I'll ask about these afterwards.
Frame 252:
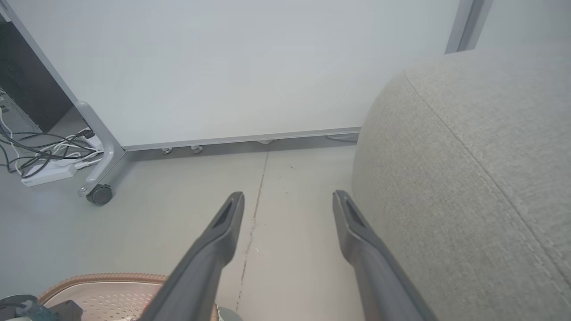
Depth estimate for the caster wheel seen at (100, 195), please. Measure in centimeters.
60.1 centimetres
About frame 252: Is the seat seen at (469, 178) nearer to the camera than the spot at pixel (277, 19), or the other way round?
the seat seen at (469, 178)
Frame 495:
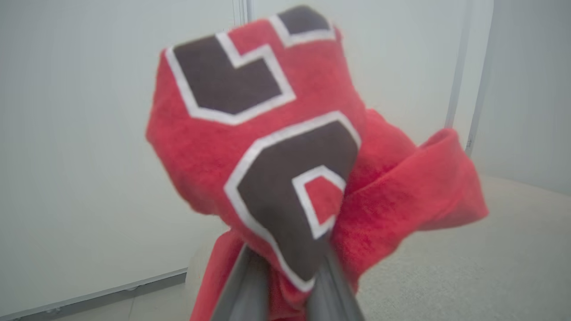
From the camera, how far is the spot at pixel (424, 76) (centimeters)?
89.1 centimetres
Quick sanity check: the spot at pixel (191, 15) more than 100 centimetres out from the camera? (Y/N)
N
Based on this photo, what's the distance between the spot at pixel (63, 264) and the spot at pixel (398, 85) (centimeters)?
128.3 centimetres
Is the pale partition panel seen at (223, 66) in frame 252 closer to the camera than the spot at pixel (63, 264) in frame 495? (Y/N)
Y
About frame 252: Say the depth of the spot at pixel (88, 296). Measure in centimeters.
30.0 centimetres
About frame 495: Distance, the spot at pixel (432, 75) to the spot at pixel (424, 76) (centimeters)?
4.9 centimetres
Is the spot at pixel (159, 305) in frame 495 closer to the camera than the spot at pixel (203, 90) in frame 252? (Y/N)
N
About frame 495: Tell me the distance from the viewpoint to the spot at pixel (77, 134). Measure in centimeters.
55.5 centimetres
